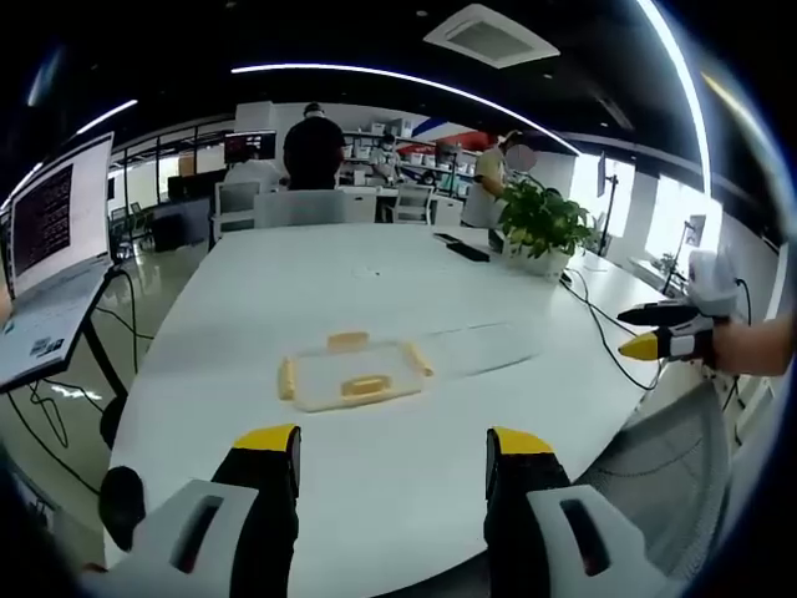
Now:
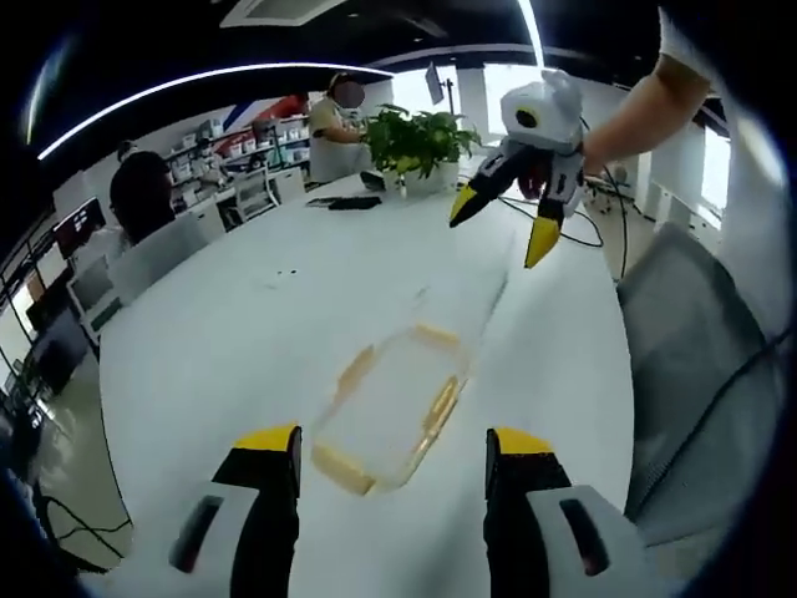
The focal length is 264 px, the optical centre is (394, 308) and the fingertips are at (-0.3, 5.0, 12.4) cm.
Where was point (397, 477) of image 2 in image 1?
[308, 407]
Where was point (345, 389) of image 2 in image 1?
[331, 348]
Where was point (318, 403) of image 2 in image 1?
[310, 347]
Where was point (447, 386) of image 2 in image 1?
[376, 378]
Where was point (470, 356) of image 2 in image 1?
[427, 385]
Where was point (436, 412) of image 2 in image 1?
[356, 388]
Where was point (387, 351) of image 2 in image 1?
[377, 349]
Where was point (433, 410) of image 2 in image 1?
[354, 384]
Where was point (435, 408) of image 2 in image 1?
[356, 383]
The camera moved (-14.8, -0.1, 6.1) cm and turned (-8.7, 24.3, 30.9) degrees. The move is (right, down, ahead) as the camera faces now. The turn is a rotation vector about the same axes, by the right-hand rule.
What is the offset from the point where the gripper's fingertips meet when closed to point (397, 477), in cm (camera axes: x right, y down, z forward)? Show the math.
In image 1: (308, 407)
Lens distortion: significant, but it mostly cancels in the depth
With the camera's turn undone = (308, 407) rotated by (8.7, -24.3, -30.9) degrees = (242, 446)
Shift in x = 242 - 397 = -155 px
Pixels from centre = 242 - 394 = -152 px
Depth = (focal length * move right - pixels from centre * move ahead) / shift = (264 * (-14.8) - (-152) * 6.1) / (-155) = (-3907.2 - (-927.2)) / (-155) = -2980 / (-155) = 19.2 cm
Right of the camera: about 0.3 cm
Down from the camera: about 14.4 cm
Offset = (right, down, depth) - fingertips = (0.3, 14.4, 19.2) - (-0.3, 5.0, 12.4) = (0.6, 9.4, 6.8) cm
If I closed now, would that point be between the fingertips? no
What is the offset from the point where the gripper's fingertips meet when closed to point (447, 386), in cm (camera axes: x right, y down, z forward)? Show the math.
In image 1: (376, 378)
Lens distortion: small
With the camera's turn undone = (376, 378) rotated by (8.7, -24.3, -30.9) degrees = (294, 373)
Shift in x = 294 - 447 = -153 px
Pixels from centre = 294 - 394 = -100 px
Depth = (focal length * move right - pixels from centre * move ahead) / shift = (264 * (-14.8) - (-100) * 6.1) / (-153) = (-3907.2 - (-610)) / (-153) = -3297.2 / (-153) = 21.6 cm
Right of the camera: about 4.6 cm
Down from the camera: about 6.7 cm
Offset = (right, down, depth) - fingertips = (4.6, 6.7, 21.6) - (-0.3, 5.0, 12.4) = (4.9, 1.7, 9.2) cm
If I closed now, would that point be between the fingertips? no
